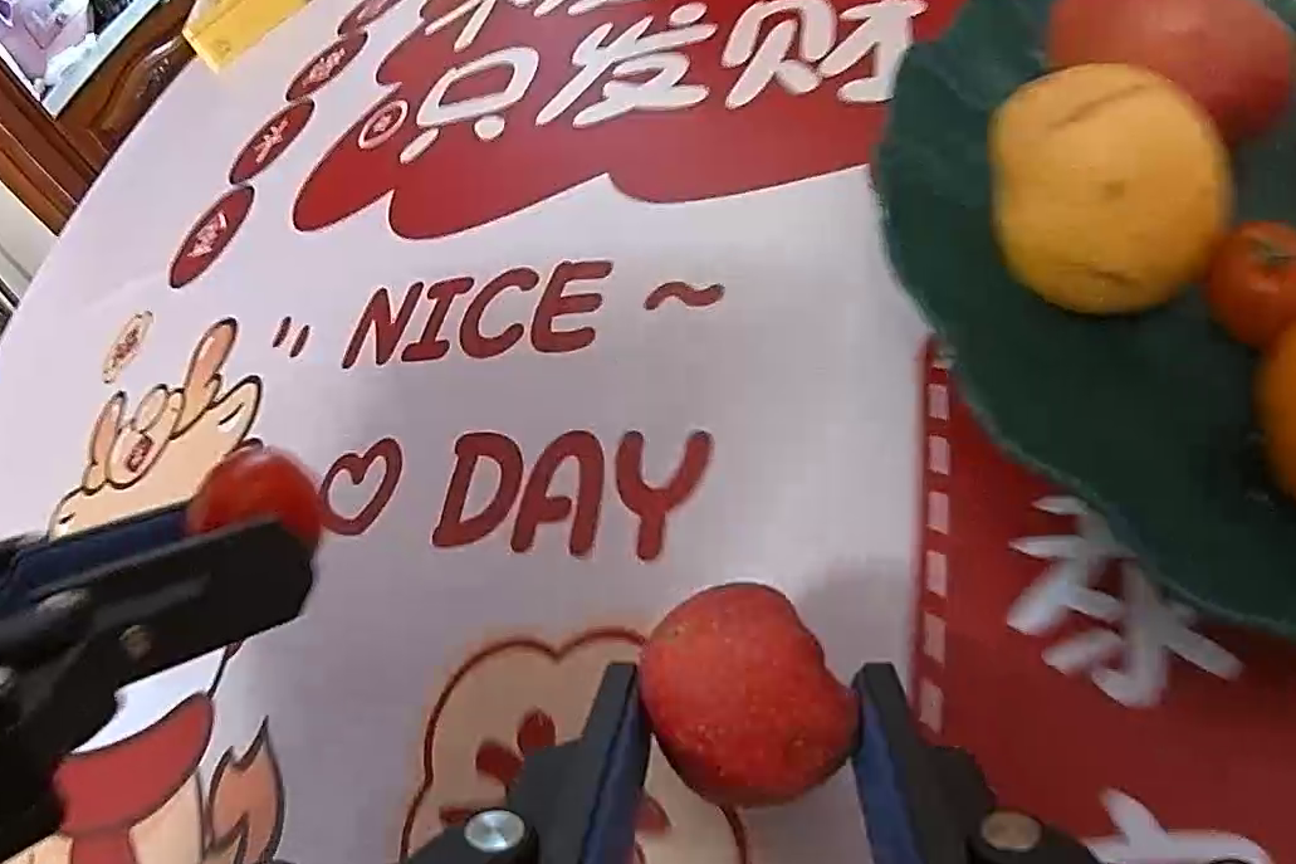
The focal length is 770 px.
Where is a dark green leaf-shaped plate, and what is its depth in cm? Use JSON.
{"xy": [1111, 400], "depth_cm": 14.1}
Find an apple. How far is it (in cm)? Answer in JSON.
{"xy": [1174, 29], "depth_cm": 13.3}
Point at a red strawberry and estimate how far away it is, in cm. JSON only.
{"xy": [743, 689], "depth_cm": 10.0}
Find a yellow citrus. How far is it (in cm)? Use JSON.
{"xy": [1108, 186], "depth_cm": 12.4}
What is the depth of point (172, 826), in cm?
15.9
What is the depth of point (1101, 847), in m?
0.118
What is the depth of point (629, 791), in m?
0.092
